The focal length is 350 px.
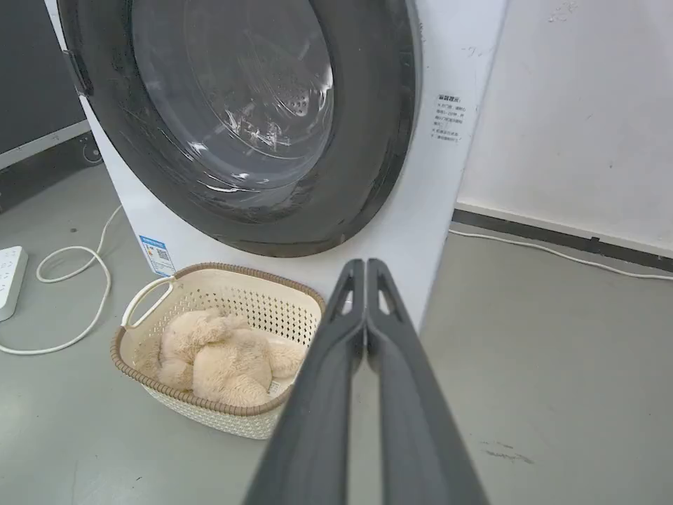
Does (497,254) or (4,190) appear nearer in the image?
(497,254)

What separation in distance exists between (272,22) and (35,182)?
4.114ft

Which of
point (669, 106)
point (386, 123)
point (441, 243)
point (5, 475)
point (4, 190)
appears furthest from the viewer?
point (4, 190)

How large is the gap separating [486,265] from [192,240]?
70.0 cm

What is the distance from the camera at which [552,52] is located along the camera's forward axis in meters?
0.68

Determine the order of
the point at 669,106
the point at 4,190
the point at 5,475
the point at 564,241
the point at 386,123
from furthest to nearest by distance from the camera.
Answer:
the point at 4,190, the point at 564,241, the point at 669,106, the point at 5,475, the point at 386,123

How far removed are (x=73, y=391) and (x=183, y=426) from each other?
0.726ft

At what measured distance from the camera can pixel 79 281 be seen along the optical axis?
2.734 ft

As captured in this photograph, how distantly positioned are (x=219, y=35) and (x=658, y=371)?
0.97 meters

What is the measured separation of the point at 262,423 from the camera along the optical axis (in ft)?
1.58

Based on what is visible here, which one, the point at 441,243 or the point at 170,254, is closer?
the point at 441,243

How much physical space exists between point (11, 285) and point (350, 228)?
831mm

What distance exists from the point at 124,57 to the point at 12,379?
0.60m

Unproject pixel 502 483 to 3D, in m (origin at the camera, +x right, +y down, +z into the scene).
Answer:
(0.253, 0.352, 0.504)

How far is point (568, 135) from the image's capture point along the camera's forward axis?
2.501ft

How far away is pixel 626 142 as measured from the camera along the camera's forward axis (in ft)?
2.37

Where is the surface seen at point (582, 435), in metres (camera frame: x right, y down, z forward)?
(0.417, 0.311, 0.551)

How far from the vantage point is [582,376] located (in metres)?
0.63

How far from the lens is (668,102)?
0.65m

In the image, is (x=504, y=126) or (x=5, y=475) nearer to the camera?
(x=5, y=475)

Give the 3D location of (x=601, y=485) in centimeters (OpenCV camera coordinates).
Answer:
(40.8, 36.0, 49.3)

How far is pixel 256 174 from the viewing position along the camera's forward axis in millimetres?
531

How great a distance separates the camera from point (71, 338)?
0.71 metres
